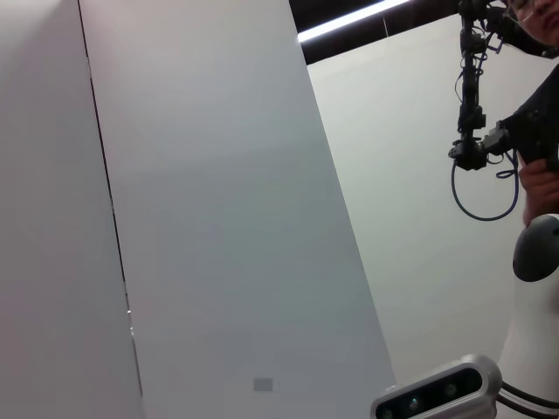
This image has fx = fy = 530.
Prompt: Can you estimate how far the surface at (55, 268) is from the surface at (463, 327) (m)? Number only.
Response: 1.67

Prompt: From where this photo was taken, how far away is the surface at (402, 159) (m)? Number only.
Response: 2.26

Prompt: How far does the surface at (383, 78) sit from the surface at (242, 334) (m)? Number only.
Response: 1.79

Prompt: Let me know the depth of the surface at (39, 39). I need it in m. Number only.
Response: 0.94

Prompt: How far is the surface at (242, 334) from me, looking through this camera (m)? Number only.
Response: 0.87

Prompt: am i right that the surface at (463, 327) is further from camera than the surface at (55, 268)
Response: Yes

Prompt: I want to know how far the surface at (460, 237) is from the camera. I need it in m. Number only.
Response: 2.12

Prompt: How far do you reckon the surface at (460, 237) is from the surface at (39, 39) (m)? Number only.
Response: 1.70

